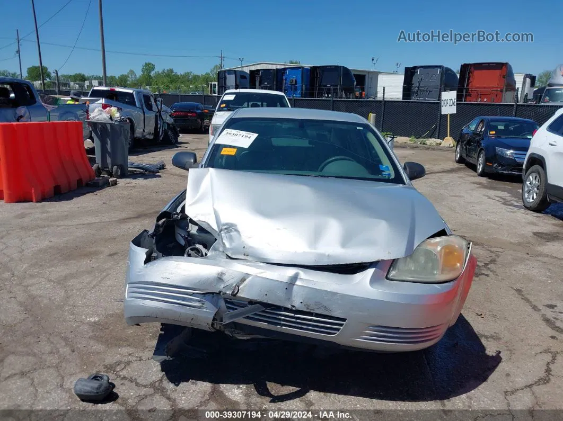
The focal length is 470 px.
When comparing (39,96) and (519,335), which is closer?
(519,335)

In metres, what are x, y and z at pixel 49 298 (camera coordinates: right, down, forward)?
(-1.97, 0.74, 3.96)

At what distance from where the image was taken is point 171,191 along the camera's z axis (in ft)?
28.5

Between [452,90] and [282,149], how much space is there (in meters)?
23.8

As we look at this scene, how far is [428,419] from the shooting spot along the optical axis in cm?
261

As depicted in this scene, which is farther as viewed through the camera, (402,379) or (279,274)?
(402,379)

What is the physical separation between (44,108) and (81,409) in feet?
26.8

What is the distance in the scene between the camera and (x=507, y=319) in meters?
3.94

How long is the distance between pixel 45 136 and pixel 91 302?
4.61 m

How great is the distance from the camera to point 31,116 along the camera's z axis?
28.9 ft

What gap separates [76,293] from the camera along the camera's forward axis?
4082mm

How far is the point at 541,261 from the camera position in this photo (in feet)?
18.1

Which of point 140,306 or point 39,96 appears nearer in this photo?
point 140,306

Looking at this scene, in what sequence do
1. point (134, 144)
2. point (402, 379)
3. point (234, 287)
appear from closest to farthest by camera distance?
1. point (234, 287)
2. point (402, 379)
3. point (134, 144)

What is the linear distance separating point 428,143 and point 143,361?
61.2 ft

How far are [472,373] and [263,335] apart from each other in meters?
1.52

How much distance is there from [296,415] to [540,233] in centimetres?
563

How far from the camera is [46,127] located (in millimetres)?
7477

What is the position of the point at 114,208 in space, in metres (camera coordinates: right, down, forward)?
(-2.58, -0.03, 7.21)

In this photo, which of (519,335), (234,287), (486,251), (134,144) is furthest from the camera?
(134,144)

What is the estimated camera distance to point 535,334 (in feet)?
12.1

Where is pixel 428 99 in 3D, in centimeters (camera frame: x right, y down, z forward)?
(772, -581, 2452)

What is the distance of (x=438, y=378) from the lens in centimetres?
302
